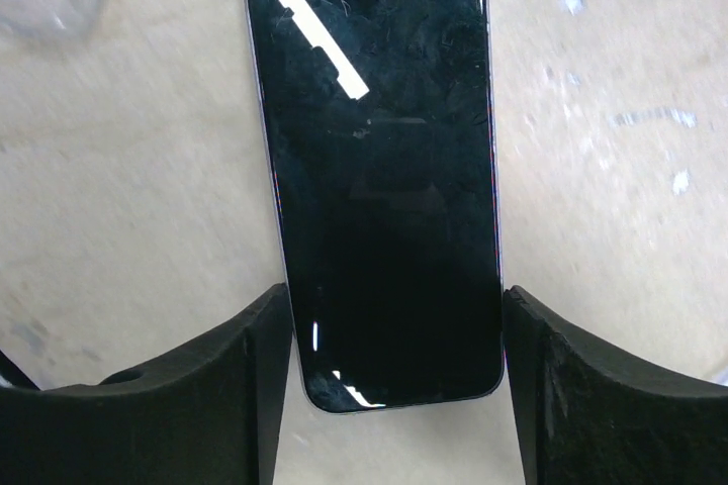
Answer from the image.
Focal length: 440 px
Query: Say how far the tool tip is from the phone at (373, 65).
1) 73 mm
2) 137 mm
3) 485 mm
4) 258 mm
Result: 1
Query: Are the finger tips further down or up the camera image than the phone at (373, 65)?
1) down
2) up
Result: 1
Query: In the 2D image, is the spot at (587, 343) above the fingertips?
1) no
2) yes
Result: 1
